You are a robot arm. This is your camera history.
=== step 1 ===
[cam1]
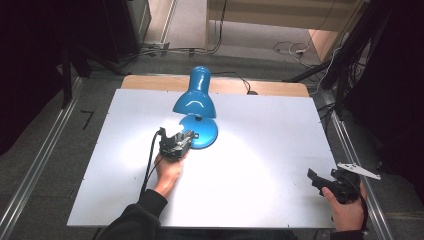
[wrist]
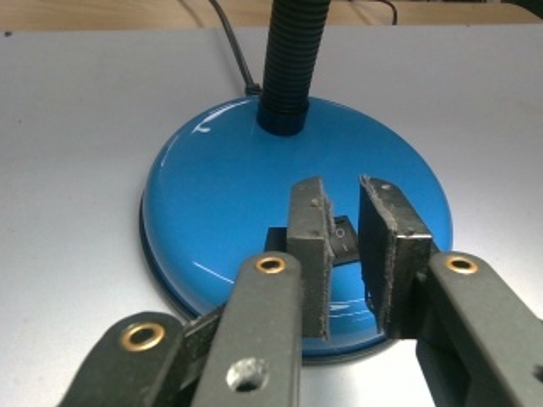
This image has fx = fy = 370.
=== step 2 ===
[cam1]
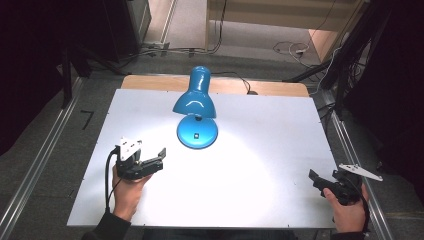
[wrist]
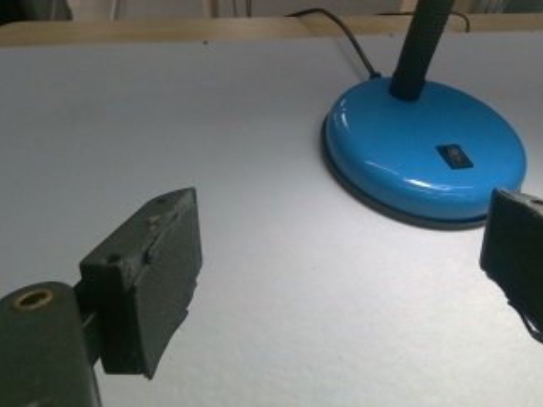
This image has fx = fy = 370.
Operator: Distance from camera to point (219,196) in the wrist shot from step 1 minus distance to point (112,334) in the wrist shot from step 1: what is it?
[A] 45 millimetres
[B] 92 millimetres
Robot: B
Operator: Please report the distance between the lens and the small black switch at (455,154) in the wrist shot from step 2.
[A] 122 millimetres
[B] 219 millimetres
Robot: B
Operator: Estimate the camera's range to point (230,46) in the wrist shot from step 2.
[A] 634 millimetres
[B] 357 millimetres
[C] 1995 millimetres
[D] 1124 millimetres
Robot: B
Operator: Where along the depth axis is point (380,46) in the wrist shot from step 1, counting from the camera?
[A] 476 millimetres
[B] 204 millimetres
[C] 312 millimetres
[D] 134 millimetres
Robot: C
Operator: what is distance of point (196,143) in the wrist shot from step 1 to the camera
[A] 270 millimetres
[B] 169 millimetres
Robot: B
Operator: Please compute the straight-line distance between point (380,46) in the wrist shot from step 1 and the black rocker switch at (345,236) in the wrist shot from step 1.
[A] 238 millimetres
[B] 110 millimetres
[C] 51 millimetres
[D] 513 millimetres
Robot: A
